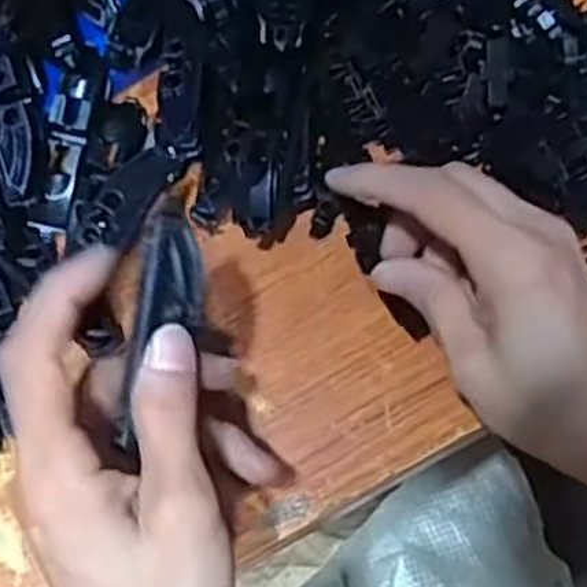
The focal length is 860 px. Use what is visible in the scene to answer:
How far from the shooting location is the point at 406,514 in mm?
526

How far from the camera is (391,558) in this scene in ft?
1.873

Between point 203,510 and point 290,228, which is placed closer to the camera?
point 203,510

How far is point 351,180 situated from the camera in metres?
0.300

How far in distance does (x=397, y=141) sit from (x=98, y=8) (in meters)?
0.134

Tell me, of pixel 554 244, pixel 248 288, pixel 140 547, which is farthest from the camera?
pixel 248 288

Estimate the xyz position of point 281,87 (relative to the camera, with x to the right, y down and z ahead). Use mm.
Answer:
(-4, -81, 340)

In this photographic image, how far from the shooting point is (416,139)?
0.350m

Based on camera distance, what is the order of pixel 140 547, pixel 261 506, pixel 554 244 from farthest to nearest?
pixel 261 506 > pixel 554 244 > pixel 140 547

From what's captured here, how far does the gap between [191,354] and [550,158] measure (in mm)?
172

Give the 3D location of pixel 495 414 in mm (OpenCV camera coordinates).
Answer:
(67, 40, 281)

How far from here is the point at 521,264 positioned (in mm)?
267

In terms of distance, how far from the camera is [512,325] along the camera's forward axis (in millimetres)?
269

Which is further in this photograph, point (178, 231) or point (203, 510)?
point (178, 231)

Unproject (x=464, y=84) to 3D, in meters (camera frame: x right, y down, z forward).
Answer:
(0.069, -0.083, 0.343)

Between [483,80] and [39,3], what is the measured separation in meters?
0.177

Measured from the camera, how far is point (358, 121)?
0.355 metres

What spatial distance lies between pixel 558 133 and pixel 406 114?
0.062 metres

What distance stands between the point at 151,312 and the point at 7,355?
49mm

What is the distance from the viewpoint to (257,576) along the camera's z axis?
0.422 meters

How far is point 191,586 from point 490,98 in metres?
0.219

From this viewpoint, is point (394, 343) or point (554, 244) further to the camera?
point (394, 343)

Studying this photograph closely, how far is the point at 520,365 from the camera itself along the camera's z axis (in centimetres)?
26.9
